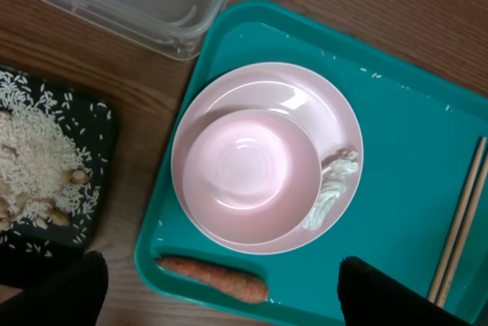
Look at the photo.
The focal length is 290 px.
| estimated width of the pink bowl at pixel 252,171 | 0.12 m |
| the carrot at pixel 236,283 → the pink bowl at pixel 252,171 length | 0.12 m |
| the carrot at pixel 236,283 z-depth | 0.30 m |
